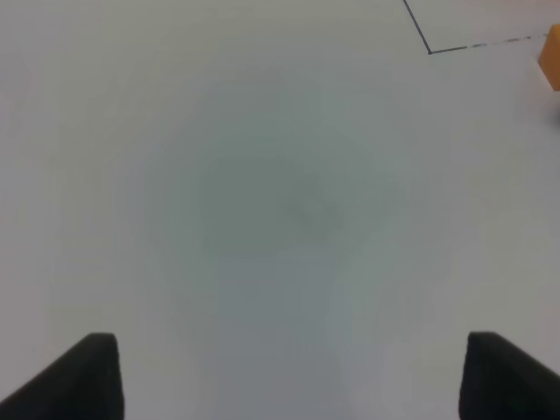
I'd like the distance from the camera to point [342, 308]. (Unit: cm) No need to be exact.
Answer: 38 centimetres or so.
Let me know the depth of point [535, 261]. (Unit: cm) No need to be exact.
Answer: It's 39 centimetres away.
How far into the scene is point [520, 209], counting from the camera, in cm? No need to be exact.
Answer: I'd estimate 42 centimetres.
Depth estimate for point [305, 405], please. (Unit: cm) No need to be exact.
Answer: Close to 34 centimetres.
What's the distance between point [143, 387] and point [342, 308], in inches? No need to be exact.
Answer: 5 inches or so.
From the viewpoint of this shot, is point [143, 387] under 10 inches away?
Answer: no
